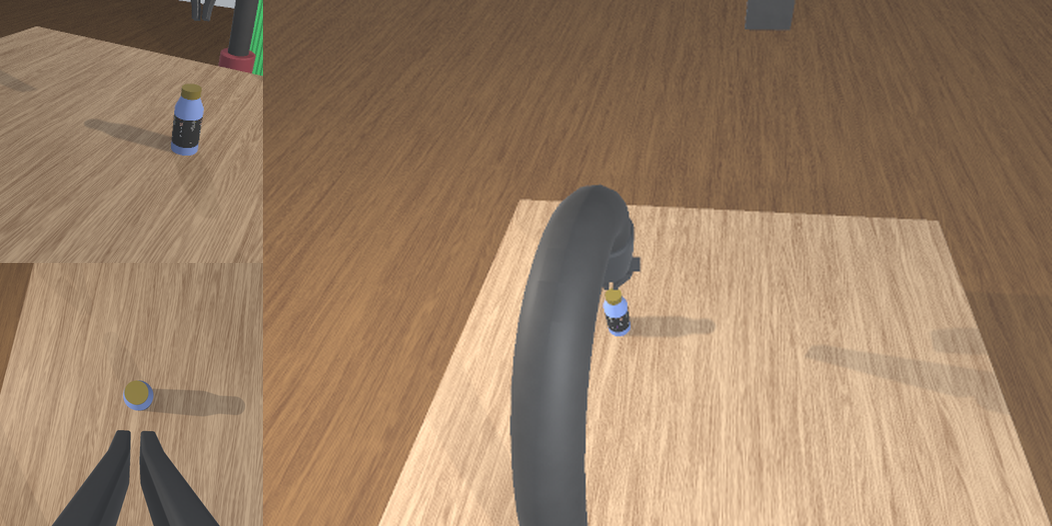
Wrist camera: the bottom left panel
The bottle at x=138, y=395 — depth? 17.9 cm
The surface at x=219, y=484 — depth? 25.5 cm
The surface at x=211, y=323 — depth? 28.8 cm
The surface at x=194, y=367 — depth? 28.3 cm
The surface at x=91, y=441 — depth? 28.9 cm
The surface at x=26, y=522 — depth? 28.6 cm
